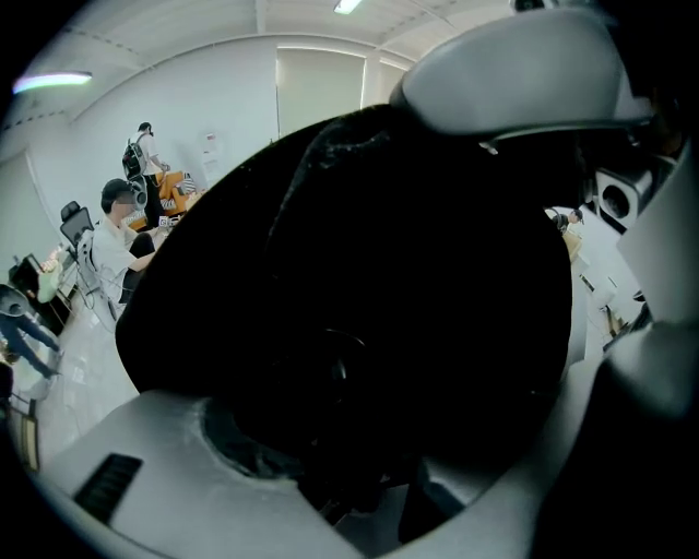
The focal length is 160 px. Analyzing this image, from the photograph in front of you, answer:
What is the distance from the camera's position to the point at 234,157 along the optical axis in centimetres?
213.7

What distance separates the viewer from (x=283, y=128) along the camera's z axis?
2207 millimetres

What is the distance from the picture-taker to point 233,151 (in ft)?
6.762
